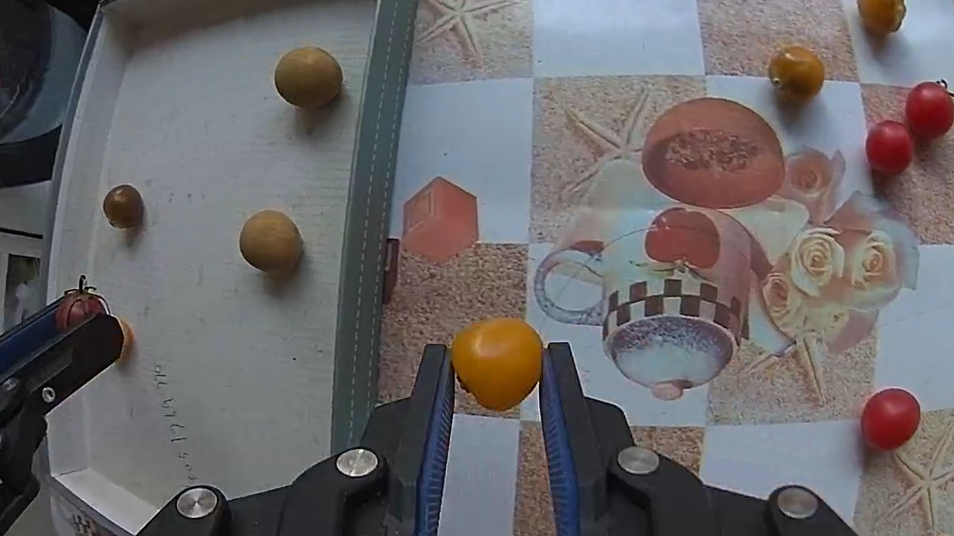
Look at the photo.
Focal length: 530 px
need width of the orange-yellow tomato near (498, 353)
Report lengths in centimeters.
Close to 2.0 cm.
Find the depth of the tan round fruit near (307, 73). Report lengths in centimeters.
Roughly 19.6 cm from the viewpoint.
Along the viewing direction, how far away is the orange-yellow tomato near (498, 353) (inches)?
About 4.5 in.
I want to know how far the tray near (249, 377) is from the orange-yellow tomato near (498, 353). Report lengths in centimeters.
Looks like 14.4 cm.
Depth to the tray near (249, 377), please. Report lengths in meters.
Its depth is about 0.205 m.
